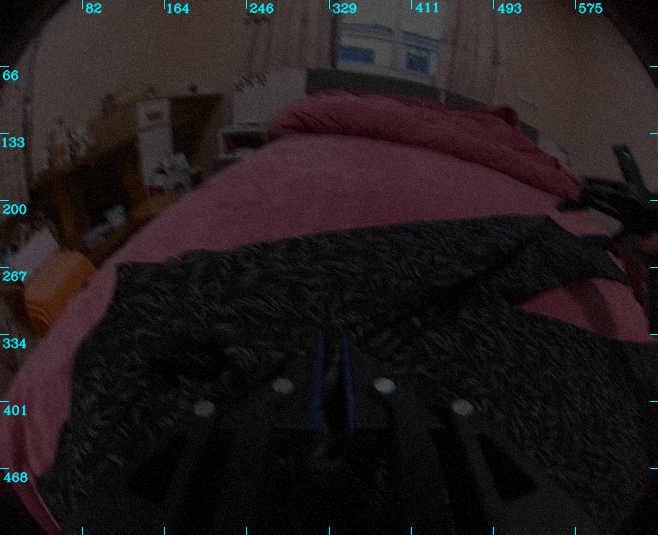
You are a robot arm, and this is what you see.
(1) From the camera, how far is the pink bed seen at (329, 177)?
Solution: About 397 mm.
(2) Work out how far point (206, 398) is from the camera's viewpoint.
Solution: About 96 mm.
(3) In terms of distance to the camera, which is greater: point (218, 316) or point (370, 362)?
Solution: Point (218, 316).
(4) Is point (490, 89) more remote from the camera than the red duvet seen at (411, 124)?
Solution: Yes.
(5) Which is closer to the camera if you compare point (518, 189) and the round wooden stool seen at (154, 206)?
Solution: Point (518, 189).
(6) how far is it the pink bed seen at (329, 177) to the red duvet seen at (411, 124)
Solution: About 742 mm.
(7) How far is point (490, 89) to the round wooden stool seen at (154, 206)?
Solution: About 2324 mm.
